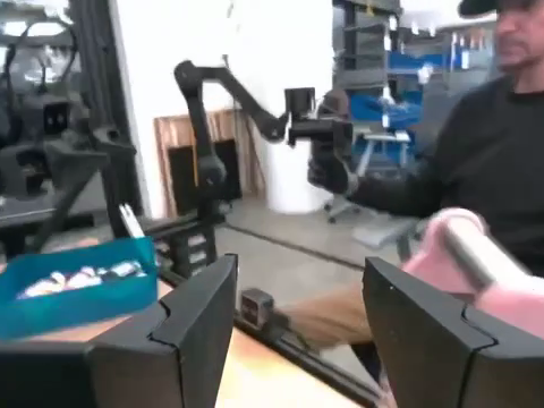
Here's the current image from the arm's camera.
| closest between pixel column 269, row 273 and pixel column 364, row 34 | Pixel column 269, row 273. |
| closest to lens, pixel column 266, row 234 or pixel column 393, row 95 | Pixel column 266, row 234. |
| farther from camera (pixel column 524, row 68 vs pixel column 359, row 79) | Pixel column 359, row 79. |
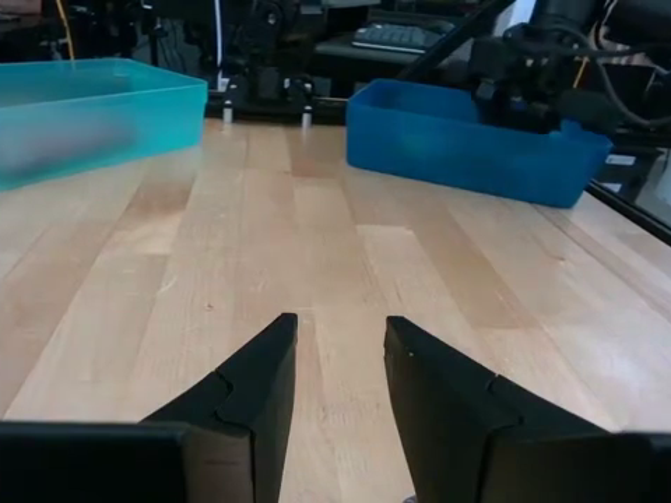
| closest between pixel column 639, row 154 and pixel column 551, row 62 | Pixel column 551, row 62. |
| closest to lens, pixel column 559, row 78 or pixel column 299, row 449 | Pixel column 299, row 449. |
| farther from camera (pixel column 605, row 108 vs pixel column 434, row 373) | Pixel column 605, row 108. |
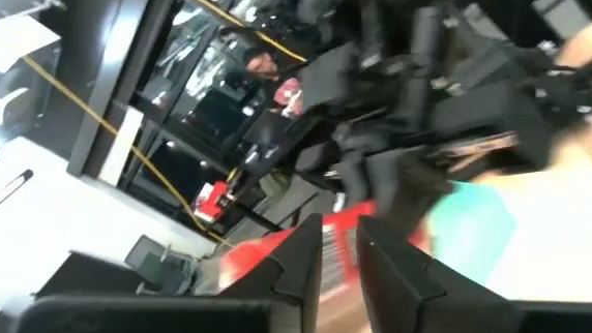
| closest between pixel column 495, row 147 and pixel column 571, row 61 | Pixel column 495, row 147. |
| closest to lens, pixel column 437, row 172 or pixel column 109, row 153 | Pixel column 437, row 172. |
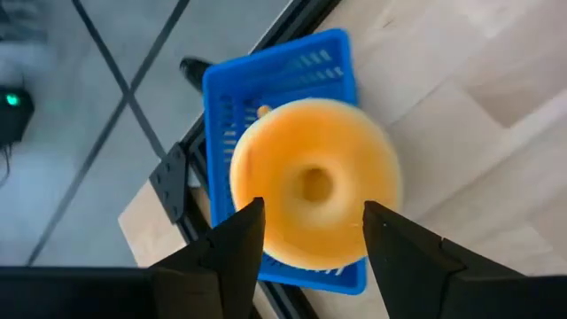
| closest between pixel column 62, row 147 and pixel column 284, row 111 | Pixel column 284, row 111. |
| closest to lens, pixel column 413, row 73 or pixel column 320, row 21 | Pixel column 413, row 73. |
